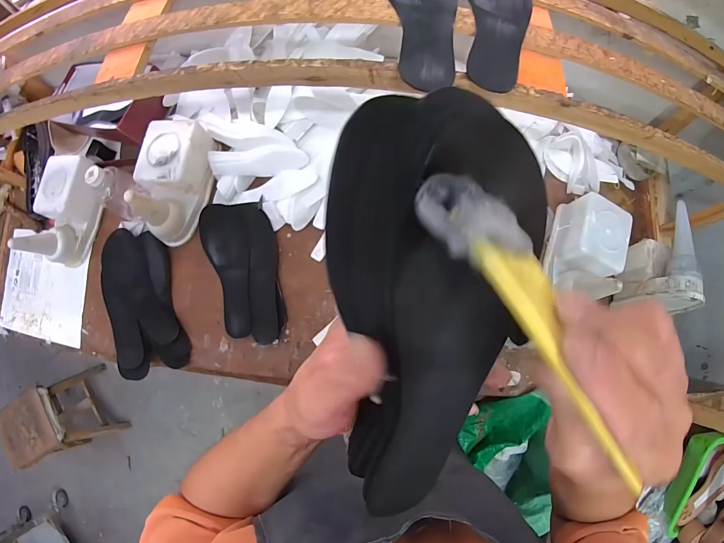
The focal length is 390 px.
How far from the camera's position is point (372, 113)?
0.134 m

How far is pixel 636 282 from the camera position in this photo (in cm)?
56.3

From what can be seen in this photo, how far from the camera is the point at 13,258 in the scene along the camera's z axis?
2.089ft

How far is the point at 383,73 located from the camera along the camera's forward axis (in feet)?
1.096

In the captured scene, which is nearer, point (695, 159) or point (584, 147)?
point (695, 159)

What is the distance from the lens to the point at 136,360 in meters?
0.562

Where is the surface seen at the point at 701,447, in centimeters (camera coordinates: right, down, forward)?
(69.0, 32.6, 49.5)

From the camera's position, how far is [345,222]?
0.141 metres

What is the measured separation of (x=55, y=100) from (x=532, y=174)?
506 mm

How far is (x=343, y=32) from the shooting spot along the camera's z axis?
0.578 m

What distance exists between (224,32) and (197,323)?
1.989 feet

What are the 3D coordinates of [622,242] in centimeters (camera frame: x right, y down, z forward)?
(42.8, -5.9, 53.9)

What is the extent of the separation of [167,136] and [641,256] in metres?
0.828

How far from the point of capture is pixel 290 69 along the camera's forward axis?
1.083ft

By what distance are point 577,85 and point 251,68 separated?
0.652m

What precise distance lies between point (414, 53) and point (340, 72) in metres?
0.072

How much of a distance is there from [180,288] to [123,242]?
14.7 centimetres

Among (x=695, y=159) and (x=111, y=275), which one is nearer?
(x=695, y=159)

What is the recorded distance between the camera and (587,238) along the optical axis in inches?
21.12

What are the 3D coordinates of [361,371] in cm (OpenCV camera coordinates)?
(0.0, 4.1, 15.6)
